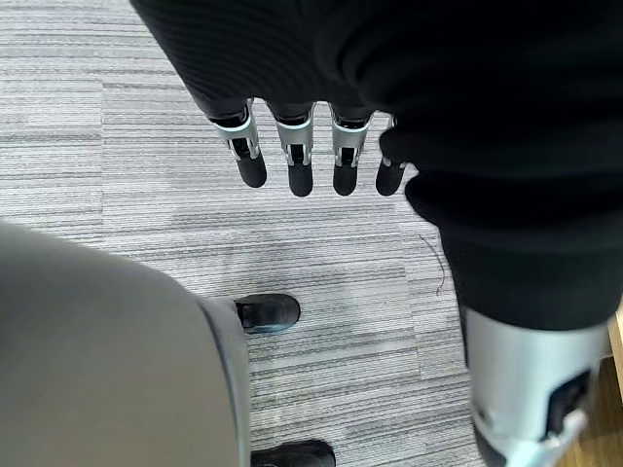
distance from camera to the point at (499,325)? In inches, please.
About 2.6 inches.
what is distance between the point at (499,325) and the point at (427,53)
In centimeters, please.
About 5.5 centimeters.
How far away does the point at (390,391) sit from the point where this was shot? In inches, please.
About 21.9 inches.
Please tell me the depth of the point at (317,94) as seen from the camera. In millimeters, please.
About 85 millimeters.
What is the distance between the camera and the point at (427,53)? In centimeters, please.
About 5.0 centimeters.
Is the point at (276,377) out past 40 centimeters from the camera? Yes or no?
Yes.
